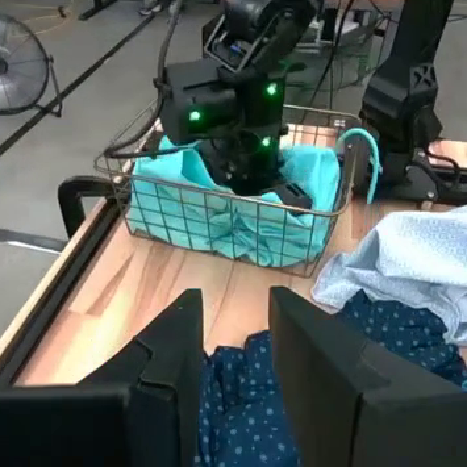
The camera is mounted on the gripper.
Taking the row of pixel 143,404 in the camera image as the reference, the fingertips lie above it.
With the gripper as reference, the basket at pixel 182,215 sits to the left.
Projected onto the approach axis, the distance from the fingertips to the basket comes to 385 mm.
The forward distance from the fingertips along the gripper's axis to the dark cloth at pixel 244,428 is 154 mm.
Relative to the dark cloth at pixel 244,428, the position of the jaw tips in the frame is higher.
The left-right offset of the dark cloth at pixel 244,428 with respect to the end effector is 21 mm to the right.
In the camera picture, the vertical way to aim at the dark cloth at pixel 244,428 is down.
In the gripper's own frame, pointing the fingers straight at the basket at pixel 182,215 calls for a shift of 34 mm to the left and 95 mm down.
